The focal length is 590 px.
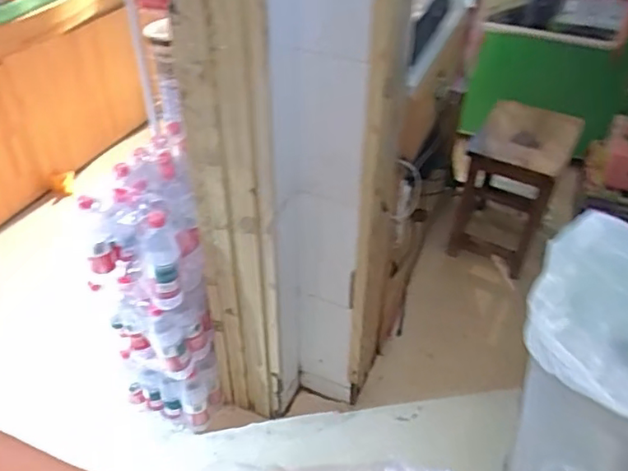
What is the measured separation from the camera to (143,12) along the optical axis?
1.26m

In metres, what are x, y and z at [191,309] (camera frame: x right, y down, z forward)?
(-0.292, 0.175, 1.396)

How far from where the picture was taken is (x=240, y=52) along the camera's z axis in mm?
917

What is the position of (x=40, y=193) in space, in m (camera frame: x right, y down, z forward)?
(-1.006, -0.153, 2.156)

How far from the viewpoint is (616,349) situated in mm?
726

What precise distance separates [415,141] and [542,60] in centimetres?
112.8

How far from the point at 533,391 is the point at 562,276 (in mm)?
181

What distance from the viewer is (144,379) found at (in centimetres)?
148.4

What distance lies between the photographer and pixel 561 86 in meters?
2.15

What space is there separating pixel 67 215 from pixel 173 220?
3.465 ft

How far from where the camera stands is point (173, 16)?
2.982ft

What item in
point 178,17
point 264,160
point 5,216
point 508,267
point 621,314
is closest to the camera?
point 621,314

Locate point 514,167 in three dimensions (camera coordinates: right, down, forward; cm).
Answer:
(56.5, -19.2, 165.5)

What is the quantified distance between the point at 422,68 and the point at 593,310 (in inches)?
27.04

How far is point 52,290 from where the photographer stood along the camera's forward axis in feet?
7.14

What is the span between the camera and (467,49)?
1689 millimetres

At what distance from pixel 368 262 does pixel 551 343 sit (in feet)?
1.83

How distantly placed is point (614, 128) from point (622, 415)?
1.69 meters

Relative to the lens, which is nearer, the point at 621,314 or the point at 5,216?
the point at 621,314

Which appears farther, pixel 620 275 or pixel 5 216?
pixel 5 216

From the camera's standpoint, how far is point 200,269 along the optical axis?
1316 millimetres

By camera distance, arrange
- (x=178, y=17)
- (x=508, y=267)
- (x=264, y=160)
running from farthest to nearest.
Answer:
(x=508, y=267) → (x=264, y=160) → (x=178, y=17)

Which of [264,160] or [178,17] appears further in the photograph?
[264,160]
